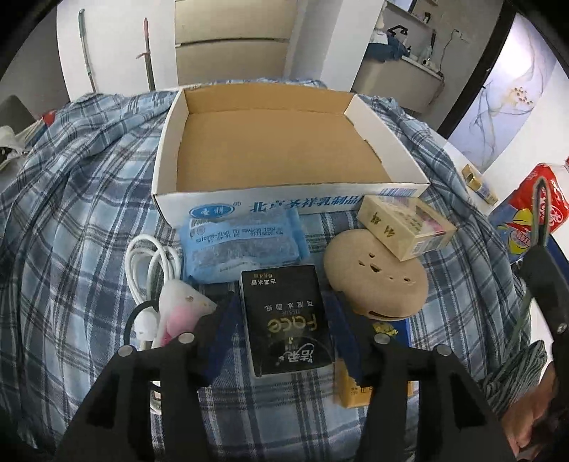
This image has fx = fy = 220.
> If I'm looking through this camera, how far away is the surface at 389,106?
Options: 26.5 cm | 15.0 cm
26.5 cm
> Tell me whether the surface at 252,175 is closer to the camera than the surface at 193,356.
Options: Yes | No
No
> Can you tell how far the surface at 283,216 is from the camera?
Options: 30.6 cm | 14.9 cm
14.9 cm
